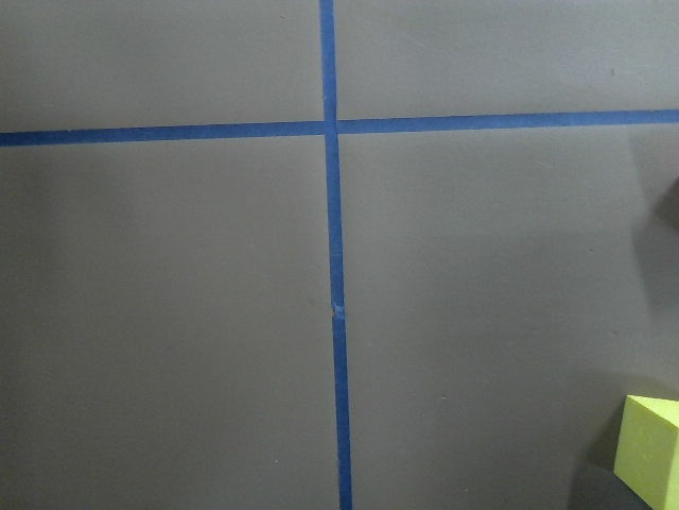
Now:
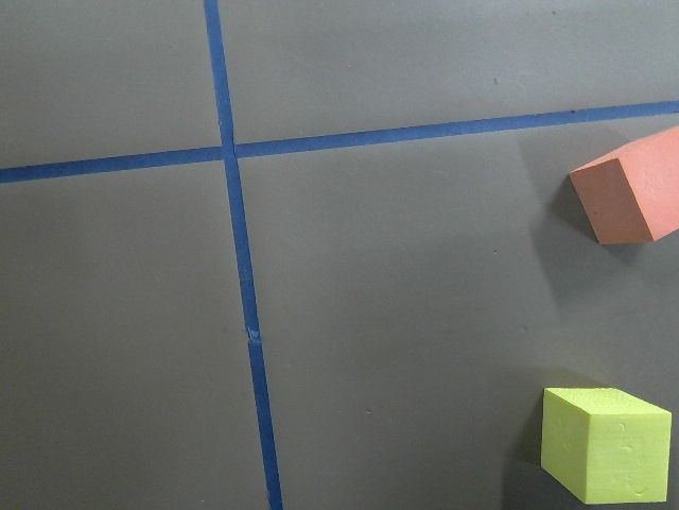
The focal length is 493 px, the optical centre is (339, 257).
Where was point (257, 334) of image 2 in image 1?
[341, 309]
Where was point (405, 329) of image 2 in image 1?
[489, 320]
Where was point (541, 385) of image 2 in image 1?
[624, 391]
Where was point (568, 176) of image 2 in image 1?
[677, 179]
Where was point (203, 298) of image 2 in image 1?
[292, 269]
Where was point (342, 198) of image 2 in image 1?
[438, 182]
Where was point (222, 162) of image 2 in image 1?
[322, 136]
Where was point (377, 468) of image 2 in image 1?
[446, 453]
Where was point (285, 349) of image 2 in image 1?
[367, 327]
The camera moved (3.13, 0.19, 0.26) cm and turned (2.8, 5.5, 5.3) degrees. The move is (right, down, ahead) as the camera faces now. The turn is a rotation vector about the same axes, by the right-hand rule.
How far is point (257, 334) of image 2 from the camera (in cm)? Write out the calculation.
Match in image 1: (341, 309)
Lens distortion: small
Without the rotation = (341, 309) rotated by (-2.8, -5.5, -5.3) degrees = (299, 336)
Parallax in x = 299 - 257 = 42 px
Pixels from centre = 299 - 339 = -40 px
Depth = (focal length * move right - pixels from centre * move ahead) / parallax = (493 * 3.13 - (-40) * 0.26) / 42 = (1543.09 - (-10.4)) / 42 = 1553.49 / 42 = 37.0 cm
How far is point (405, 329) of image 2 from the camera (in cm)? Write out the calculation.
Match in image 1: (489, 320)
Lens distortion: small
Without the rotation = (489, 320) rotated by (-2.8, -5.5, -5.3) degrees = (446, 331)
Parallax in x = 446 - 405 = 41 px
Pixels from centre = 446 - 339 = 107 px
Depth = (focal length * move right - pixels from centre * move ahead) / parallax = (493 * 3.13 - 107 * 0.26) / 41 = (1543.09 - 27.82) / 41 = 1515.27 / 41 = 37.0 cm
